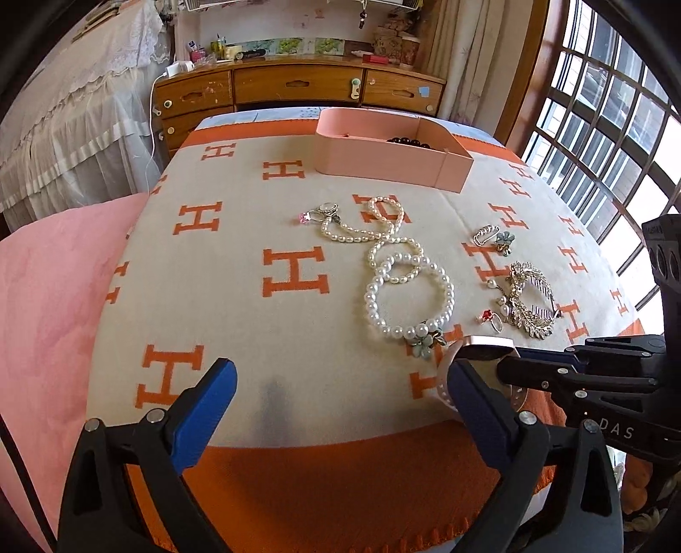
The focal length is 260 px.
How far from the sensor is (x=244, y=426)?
123mm

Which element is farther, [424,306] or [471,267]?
[471,267]

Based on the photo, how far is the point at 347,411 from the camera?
0.440 ft

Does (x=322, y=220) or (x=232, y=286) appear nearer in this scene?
(x=232, y=286)

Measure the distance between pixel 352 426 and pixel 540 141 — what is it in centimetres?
116.0

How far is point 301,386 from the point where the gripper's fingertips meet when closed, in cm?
3.1

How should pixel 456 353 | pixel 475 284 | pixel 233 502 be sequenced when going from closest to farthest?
1. pixel 233 502
2. pixel 456 353
3. pixel 475 284

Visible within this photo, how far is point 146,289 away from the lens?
165 mm

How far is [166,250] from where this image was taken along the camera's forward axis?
0.619 feet

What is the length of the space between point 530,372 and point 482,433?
0.270 ft

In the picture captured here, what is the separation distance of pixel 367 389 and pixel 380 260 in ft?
0.329

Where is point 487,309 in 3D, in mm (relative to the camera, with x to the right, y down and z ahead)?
(117, 16, 182)

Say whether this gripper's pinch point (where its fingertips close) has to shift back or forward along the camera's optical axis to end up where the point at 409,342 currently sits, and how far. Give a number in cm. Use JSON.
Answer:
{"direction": "forward", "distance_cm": 2.7}

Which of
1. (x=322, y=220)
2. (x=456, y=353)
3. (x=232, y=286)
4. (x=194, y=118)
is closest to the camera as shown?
(x=456, y=353)

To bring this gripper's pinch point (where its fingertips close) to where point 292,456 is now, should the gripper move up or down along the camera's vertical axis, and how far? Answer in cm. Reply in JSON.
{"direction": "down", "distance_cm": 5.4}

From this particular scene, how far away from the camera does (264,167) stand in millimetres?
270

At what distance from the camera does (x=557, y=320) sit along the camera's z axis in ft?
0.596

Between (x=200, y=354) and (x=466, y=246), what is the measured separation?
0.234 m

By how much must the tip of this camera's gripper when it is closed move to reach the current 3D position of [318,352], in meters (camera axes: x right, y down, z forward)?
(-0.012, 0.004, 0.023)

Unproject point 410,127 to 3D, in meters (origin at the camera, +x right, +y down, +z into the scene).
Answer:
(0.106, -0.239, 0.325)

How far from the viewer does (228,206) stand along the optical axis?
8.86 inches

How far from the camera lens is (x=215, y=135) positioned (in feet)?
1.081

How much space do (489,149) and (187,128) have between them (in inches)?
42.76

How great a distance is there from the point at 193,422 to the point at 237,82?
1.091 meters

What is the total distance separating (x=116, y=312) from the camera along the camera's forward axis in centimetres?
14.9

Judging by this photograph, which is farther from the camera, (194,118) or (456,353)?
(194,118)

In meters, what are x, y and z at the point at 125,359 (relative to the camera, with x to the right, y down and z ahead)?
(-0.147, 0.049, 0.131)
